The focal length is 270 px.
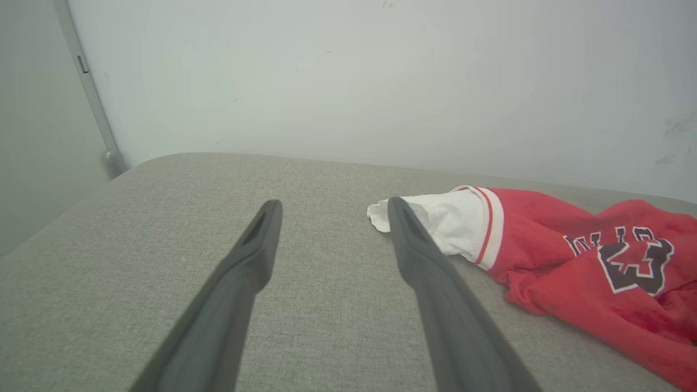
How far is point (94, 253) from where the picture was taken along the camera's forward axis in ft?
0.826

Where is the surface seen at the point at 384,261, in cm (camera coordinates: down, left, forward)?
(7.2, -3.7, 26.4)

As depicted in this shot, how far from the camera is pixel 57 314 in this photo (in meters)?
0.198

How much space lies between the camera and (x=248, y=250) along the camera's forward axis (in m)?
0.079

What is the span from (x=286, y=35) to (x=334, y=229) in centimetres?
43.8

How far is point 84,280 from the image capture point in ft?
0.741

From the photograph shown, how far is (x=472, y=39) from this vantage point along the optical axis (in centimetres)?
51.9

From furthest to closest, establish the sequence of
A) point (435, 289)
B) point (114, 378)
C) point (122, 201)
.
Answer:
point (122, 201), point (114, 378), point (435, 289)

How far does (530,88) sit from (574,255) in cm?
46.0

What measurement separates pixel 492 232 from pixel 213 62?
2.011 ft

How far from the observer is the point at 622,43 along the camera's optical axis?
50.5 centimetres

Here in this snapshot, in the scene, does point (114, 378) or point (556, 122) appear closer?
point (114, 378)

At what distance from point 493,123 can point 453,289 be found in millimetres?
643

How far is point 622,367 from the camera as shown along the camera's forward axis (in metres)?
0.194

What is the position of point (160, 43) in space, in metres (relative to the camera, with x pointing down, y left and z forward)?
(-0.307, 0.393, 0.549)

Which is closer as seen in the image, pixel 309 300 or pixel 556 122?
pixel 309 300

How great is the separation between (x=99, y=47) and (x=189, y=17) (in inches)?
9.05

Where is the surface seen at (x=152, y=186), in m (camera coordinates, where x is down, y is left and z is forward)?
(-0.002, 0.267, 0.360)

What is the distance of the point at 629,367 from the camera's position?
7.62 inches

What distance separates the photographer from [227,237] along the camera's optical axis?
0.911 feet

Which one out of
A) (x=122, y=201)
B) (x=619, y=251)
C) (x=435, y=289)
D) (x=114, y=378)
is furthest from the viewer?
(x=122, y=201)

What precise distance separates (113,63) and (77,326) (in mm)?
628

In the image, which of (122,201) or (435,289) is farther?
(122,201)
